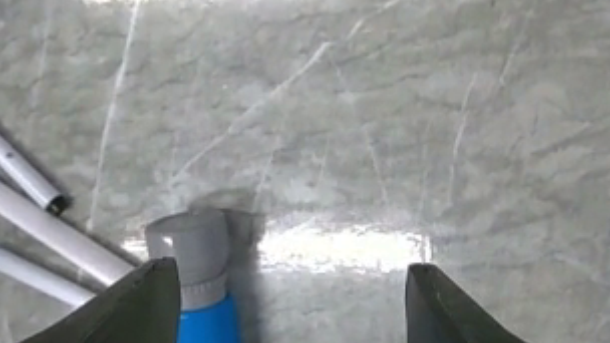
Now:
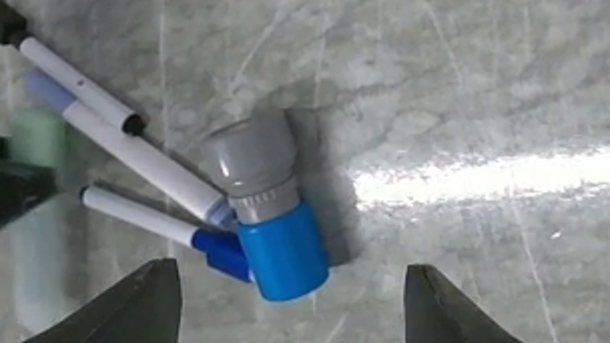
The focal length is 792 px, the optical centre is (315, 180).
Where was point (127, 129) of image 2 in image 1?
[54, 201]
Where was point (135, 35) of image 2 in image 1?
[79, 116]
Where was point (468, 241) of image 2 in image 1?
out of view
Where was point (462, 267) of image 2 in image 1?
out of view
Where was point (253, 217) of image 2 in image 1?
[186, 304]
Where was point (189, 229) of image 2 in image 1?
hidden
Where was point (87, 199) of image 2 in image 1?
out of view
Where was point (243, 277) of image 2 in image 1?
out of view
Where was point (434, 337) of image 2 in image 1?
on the gripper
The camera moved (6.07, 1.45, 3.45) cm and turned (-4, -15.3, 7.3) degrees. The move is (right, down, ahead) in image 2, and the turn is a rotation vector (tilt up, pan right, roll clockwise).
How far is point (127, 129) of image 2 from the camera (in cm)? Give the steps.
Match in image 1: (54, 201)
Lens distortion: small
Corrected for the turn = (54, 201) rotated by (4, 15.3, -7.3) degrees = (275, 164)
Shift in x = 275 - 127 = 148 px
Pixels from centre = 275 - 315 = -40 px
Depth = (focal length * move right - pixels from centre * move ahead) / shift = (792 * 6.07 - (-40) * 3.45) / 148 = (4807.44 - (-138)) / 148 = 4945.44 / 148 = 33.4 cm
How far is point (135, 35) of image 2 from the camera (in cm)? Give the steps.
Match in image 1: (79, 116)
Lens distortion: small
Corrected for the turn = (79, 116) rotated by (4, 15.3, -7.3) degrees = (286, 80)
Shift in x = 286 - 135 = 151 px
Pixels from centre = 286 - 315 = -29 px
Depth = (focal length * move right - pixels from centre * move ahead) / shift = (792 * 6.07 - (-29) * 3.45) / 151 = (4807.44 - (-100.05)) / 151 = 4907.49 / 151 = 32.5 cm
